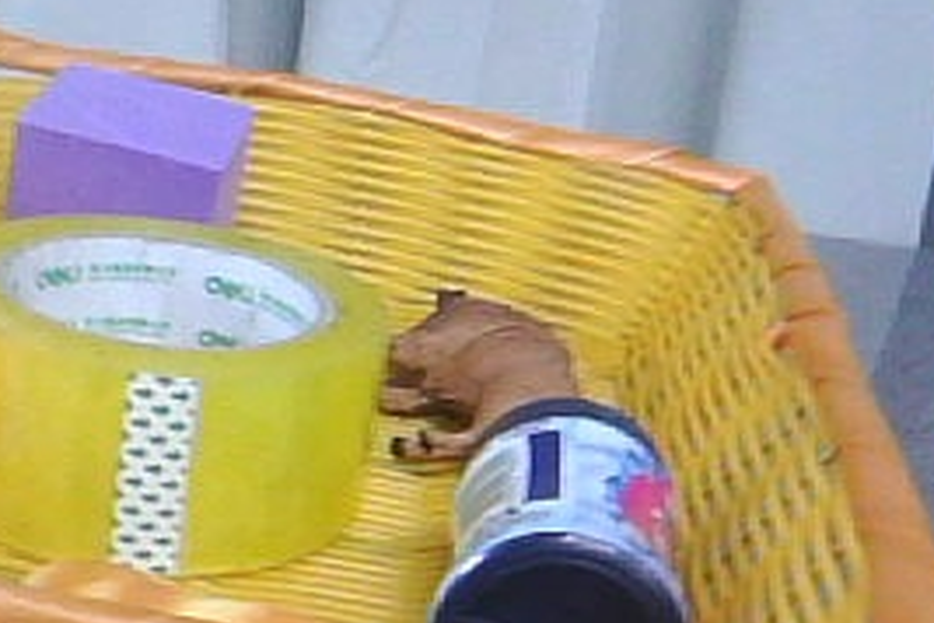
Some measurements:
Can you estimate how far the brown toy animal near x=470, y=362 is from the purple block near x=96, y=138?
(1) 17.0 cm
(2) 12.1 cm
2
